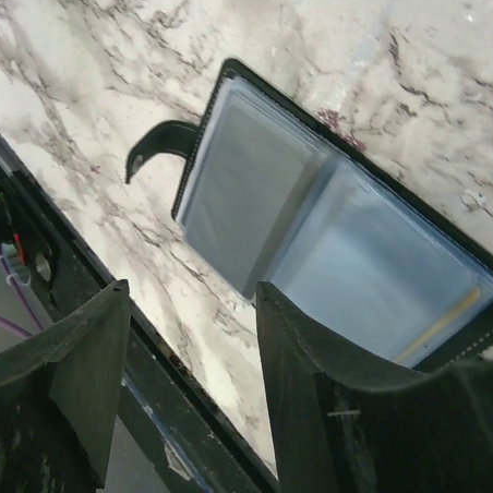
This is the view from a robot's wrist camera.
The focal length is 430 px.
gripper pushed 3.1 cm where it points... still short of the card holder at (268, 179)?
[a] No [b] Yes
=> [b] Yes
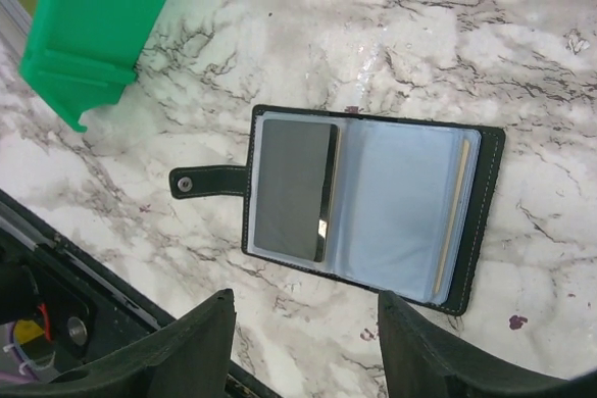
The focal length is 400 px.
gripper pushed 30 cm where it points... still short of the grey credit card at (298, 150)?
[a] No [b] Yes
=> [a] No
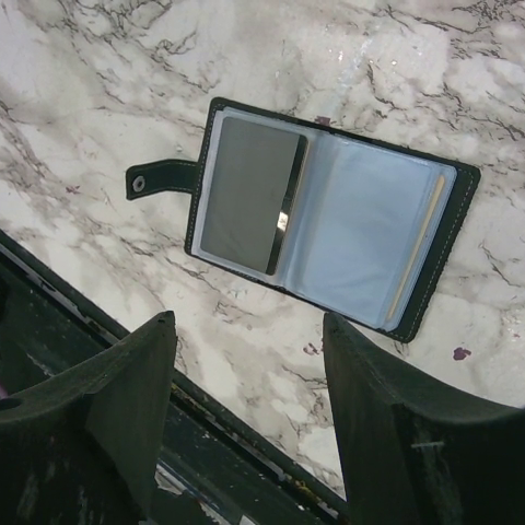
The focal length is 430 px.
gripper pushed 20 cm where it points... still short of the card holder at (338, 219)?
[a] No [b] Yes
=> [a] No
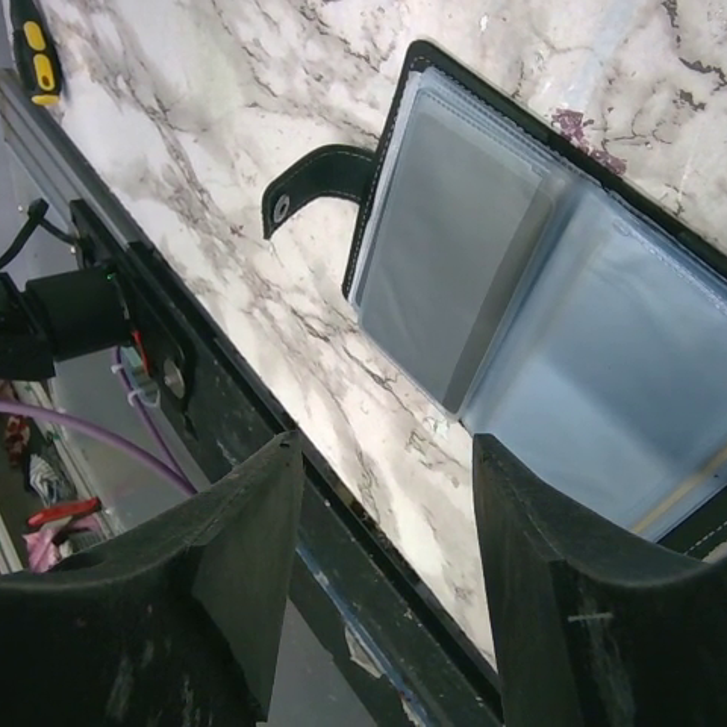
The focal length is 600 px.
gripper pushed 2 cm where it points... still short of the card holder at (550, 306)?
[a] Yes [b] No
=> [a] Yes
